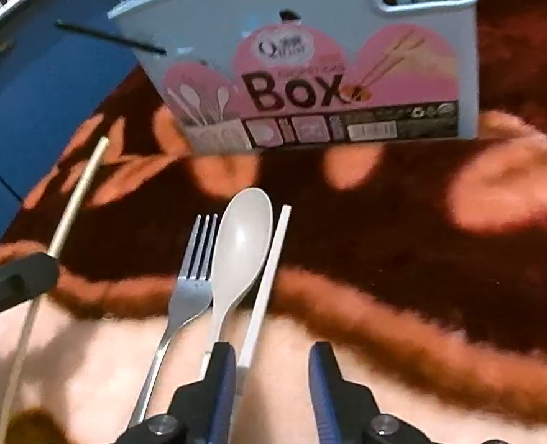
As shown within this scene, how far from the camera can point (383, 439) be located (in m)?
0.07

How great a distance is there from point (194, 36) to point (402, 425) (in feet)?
0.62

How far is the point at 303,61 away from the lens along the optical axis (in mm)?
174

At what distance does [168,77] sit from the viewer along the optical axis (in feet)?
0.67

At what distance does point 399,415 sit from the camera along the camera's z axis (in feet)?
0.35

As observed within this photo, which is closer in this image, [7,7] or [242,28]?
[242,28]

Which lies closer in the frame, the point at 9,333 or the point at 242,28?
the point at 242,28

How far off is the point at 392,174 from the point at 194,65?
4.66 inches

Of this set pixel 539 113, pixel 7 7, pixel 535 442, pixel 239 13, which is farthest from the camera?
pixel 7 7

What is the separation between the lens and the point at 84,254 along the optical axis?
0.733 feet

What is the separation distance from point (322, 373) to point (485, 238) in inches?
3.55

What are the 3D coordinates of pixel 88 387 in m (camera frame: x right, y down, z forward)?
(-0.090, 0.078, 0.156)

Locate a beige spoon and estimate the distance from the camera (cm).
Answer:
(236, 242), 17.0 cm

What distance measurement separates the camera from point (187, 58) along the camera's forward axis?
7.53 inches

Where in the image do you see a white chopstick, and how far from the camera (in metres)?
(264, 292), 0.151 metres

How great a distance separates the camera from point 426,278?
0.14 m

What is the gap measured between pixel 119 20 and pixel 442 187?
7.49 inches

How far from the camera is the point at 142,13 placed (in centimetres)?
17.3

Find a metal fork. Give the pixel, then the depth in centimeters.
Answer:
(183, 285), 17.6 centimeters

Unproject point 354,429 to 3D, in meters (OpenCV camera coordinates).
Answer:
(0.019, 0.047, 0.077)
